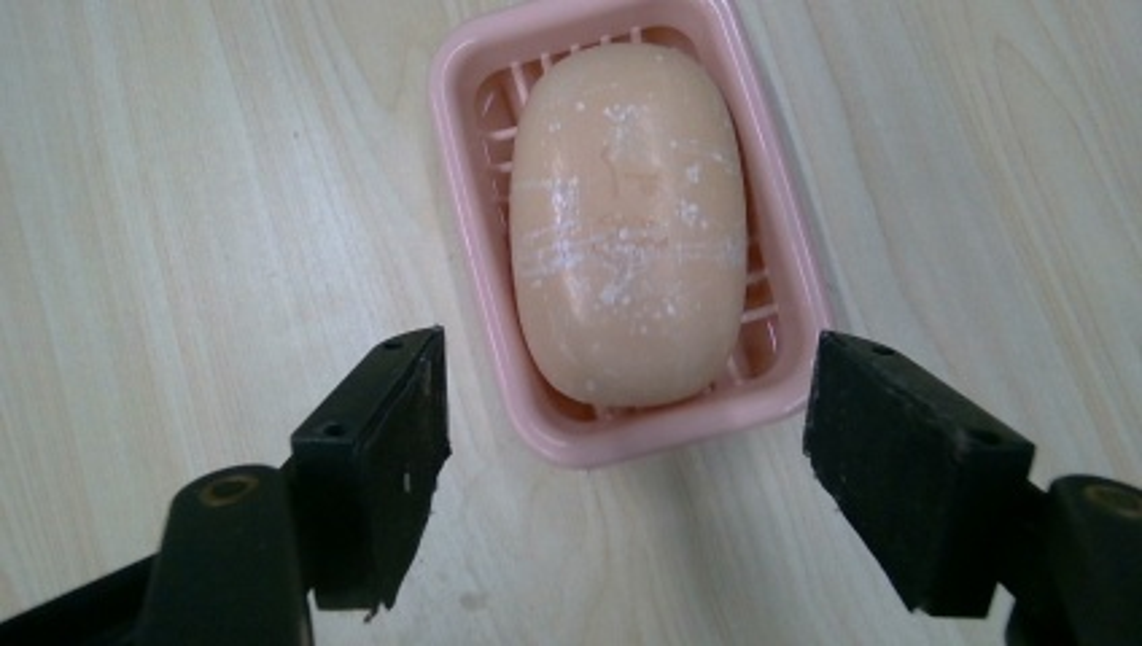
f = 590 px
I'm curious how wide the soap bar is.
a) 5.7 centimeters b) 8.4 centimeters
a
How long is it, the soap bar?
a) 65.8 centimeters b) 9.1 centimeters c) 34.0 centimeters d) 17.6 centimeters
b
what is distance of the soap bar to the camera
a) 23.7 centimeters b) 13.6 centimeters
b
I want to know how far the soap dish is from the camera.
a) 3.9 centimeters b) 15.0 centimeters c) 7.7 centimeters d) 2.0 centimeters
b
